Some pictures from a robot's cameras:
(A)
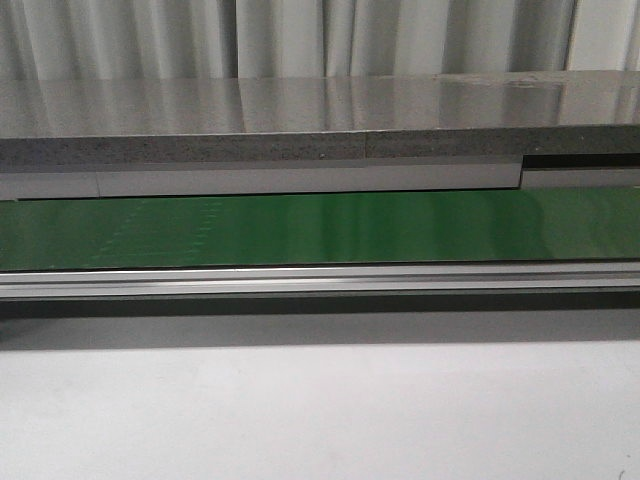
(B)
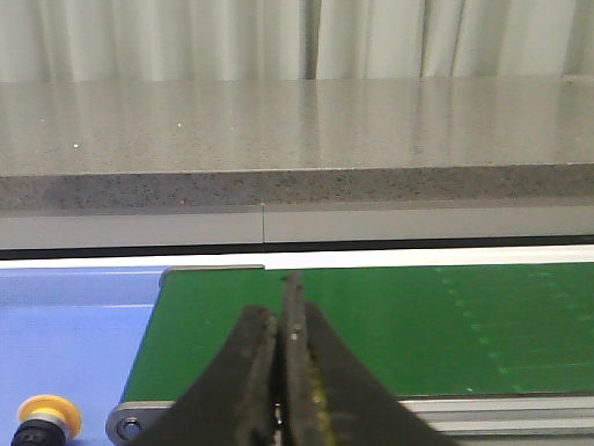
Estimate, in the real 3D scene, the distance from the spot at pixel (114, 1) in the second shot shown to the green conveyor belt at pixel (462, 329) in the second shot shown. 96.7cm
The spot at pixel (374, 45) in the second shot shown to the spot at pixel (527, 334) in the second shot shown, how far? 87.7cm
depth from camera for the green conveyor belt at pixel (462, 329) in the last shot 36.3cm
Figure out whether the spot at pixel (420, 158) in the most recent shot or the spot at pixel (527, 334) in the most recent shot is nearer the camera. the spot at pixel (527, 334) in the most recent shot
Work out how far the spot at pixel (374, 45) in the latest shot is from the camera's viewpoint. 112.8cm
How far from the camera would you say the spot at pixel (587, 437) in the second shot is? 34.8cm
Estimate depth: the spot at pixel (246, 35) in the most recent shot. 110.1cm
